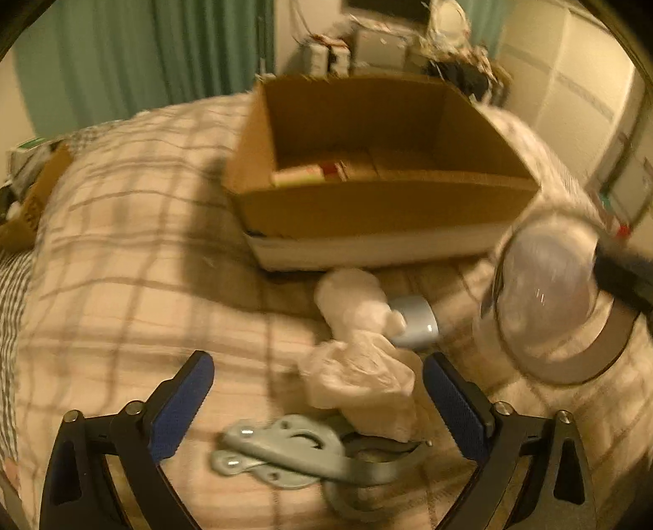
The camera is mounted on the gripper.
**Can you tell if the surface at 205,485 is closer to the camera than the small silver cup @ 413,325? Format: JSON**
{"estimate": true}

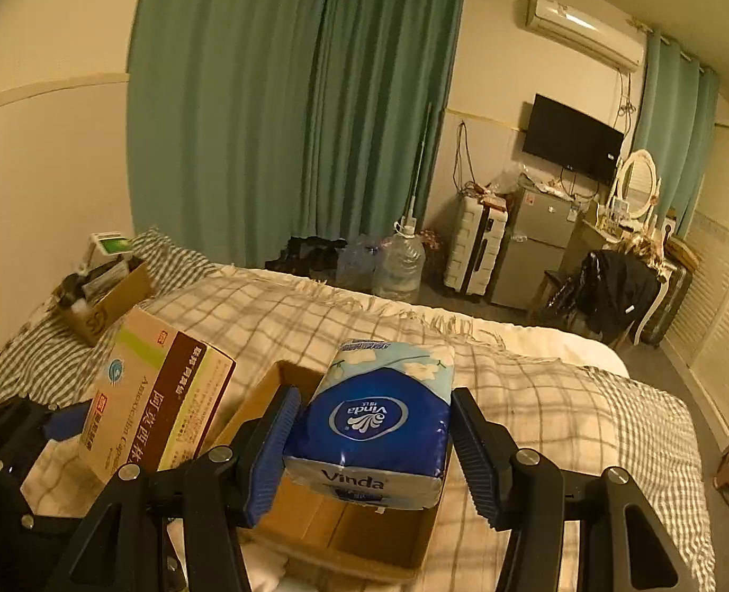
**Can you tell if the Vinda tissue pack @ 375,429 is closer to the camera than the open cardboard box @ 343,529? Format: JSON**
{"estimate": true}

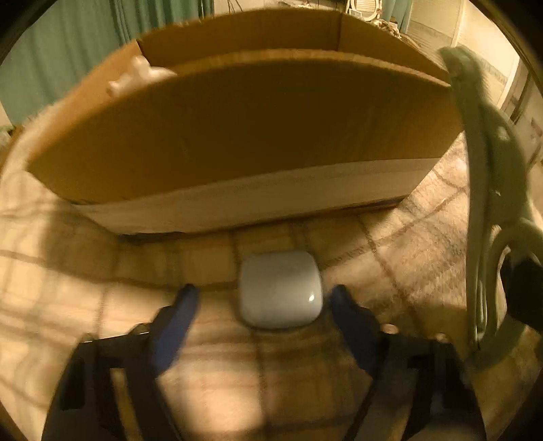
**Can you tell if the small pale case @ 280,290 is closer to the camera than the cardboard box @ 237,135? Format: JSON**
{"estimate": false}

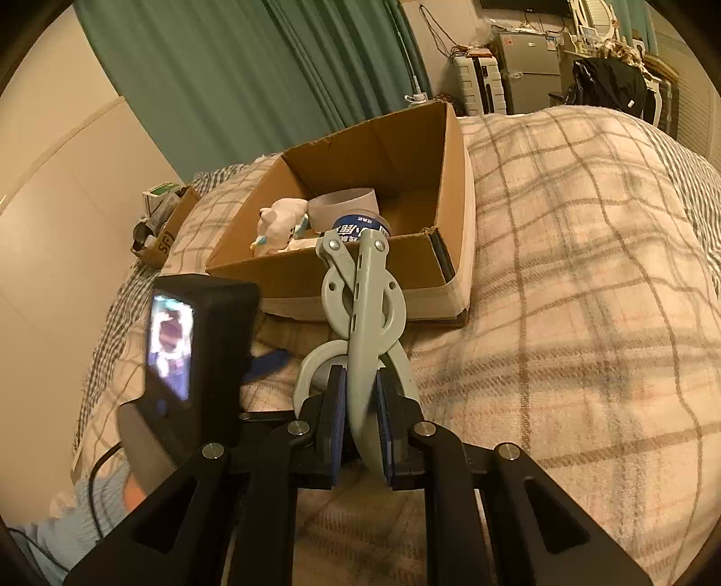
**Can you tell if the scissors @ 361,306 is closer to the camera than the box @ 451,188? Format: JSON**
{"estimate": true}

